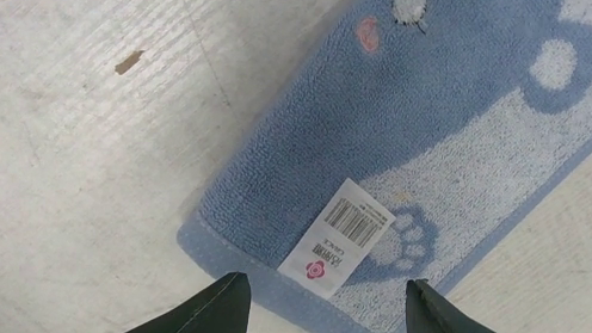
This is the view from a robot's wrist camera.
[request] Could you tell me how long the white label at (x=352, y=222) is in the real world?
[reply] approx. 53 mm
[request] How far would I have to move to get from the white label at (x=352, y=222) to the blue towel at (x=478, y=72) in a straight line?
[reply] approx. 83 mm
